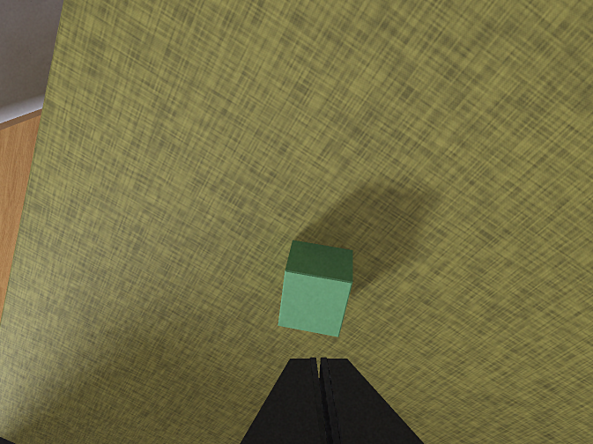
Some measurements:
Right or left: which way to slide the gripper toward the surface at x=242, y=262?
left

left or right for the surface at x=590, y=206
right

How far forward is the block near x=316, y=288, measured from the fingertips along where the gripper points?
9.2 cm

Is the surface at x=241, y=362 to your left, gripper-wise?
yes

